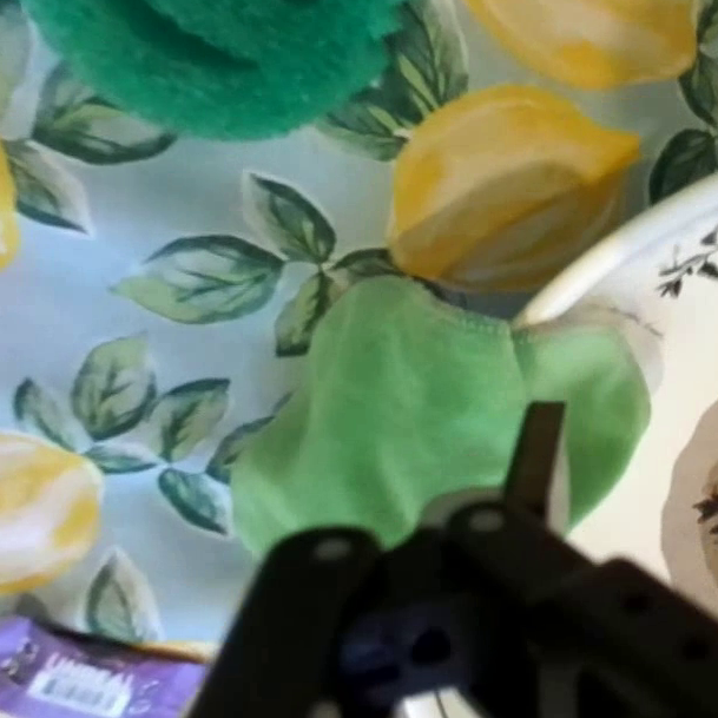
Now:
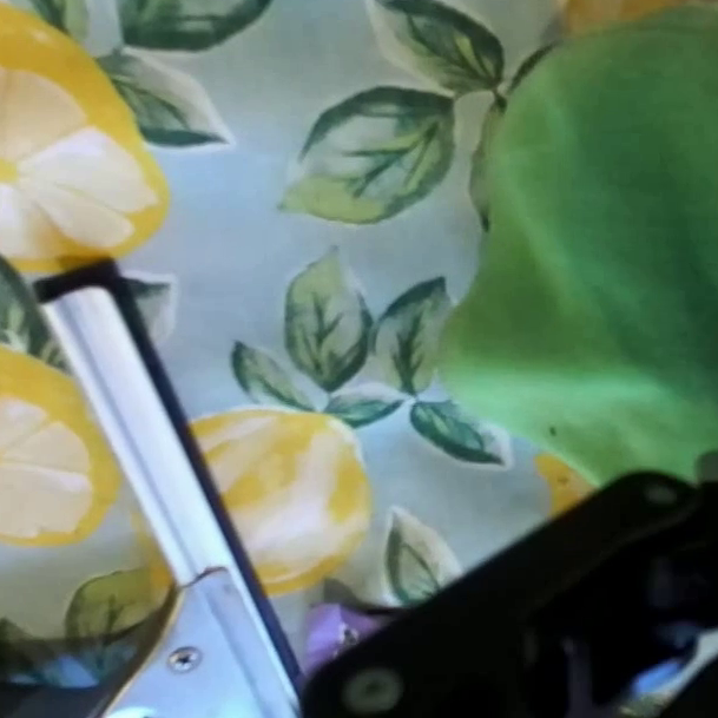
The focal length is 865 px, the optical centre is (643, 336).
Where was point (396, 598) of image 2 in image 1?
[87, 625]
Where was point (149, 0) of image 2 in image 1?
[65, 115]
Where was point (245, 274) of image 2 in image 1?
[59, 329]
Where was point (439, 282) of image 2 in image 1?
[223, 382]
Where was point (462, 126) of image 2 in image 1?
[285, 282]
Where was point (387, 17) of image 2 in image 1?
[255, 190]
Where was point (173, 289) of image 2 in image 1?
out of view
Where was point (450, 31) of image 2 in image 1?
[301, 215]
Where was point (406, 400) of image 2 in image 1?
[160, 464]
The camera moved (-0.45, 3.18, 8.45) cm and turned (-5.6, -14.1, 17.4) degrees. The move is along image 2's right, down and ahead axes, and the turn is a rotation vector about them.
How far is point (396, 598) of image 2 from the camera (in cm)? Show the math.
In image 1: (87, 625)
Lens distortion: small
With the camera's turn undone = (87, 625) rotated by (5.6, 14.1, -17.4) degrees = (442, 613)
Parallax in x = 442 − 396 = 46 px
Pixels from centre = 442 − 643 = -201 px
Depth = (focal length × move right − pixels from centre × move ahead) ÷ parallax = (865 × (-0.45) − (-201) × 8.45) ÷ 46 = (-389.25 − (-1698.45)) ÷ 46 = 1309.2 ÷ 46 = 28.5 cm
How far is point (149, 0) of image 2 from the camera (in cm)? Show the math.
In image 1: (65, 115)
Lens distortion: small
With the camera's turn undone = (65, 115) rotated by (5.6, 14.1, -17.4) degrees = (279, 193)
Parallax in y = 193 − 0 = 193 px
Pixels from centre = 193 − 336 = -143 px
Depth = (focal length × move down − pixels from centre × move ahead) ÷ parallax = (865 × 3.18 − (-143) × 8.45) ÷ 193 = (2750.7 − (-1208.35)) ÷ 193 = 3959.05 ÷ 193 = 20.5 cm
